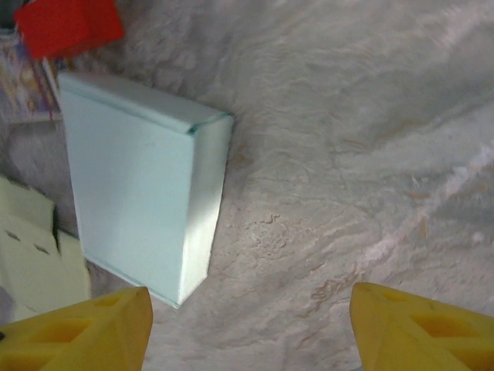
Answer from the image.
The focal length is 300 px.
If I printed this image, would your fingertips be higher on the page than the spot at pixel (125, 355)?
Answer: yes
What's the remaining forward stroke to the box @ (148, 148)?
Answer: 10.0 cm
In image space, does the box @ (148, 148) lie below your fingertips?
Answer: no
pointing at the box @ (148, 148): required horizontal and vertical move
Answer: left: 5.9 cm; up: 1.6 cm
